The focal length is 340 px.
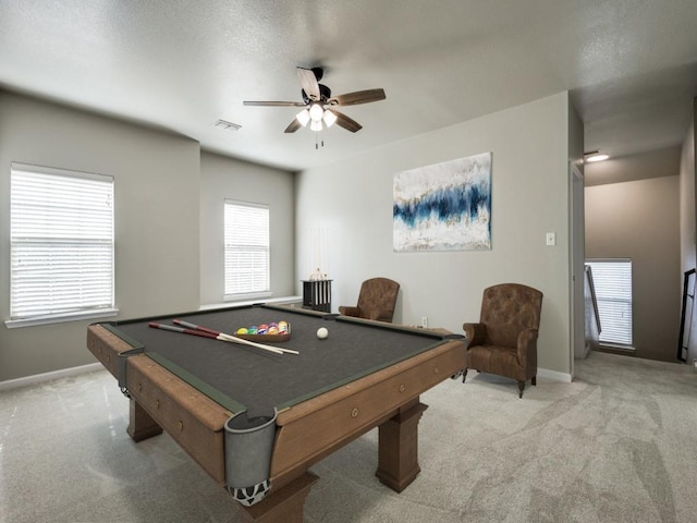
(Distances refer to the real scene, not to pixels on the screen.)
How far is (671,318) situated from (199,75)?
734cm

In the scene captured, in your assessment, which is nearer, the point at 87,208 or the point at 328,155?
the point at 87,208

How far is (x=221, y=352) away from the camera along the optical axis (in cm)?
167

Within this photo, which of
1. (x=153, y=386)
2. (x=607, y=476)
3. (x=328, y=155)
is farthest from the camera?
(x=328, y=155)

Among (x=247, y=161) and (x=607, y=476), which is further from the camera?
(x=247, y=161)

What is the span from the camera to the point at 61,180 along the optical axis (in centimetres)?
349

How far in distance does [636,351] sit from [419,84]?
5.93m

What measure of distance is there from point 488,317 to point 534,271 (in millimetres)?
641

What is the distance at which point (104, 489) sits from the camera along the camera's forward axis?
5.88 feet

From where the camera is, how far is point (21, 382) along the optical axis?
3.24m

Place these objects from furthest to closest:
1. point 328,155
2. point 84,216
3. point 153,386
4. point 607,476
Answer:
point 328,155 → point 84,216 → point 607,476 → point 153,386

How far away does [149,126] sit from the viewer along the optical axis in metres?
3.98

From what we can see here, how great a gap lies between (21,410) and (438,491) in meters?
3.26

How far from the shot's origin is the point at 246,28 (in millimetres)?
2305

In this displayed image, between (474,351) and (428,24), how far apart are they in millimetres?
2651

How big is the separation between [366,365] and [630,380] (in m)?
3.30

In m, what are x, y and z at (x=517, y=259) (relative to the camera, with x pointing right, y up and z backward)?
(1.75, 0.02, -3.51)

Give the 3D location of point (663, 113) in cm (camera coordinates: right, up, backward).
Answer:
(342, 160, -369)

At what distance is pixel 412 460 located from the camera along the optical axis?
1822 millimetres

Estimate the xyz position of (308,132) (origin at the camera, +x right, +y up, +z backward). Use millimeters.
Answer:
(-491, 1593, -4195)

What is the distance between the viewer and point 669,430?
232cm

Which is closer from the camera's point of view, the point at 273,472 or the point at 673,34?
the point at 273,472

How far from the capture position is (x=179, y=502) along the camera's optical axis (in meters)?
1.68
